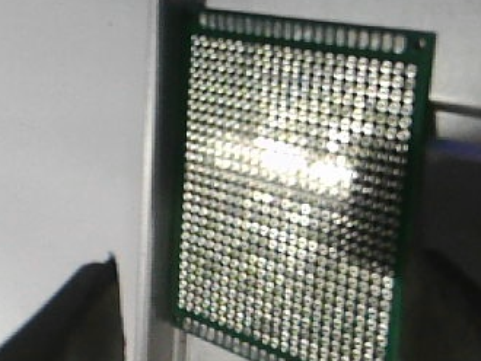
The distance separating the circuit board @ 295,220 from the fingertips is 4.0 cm.
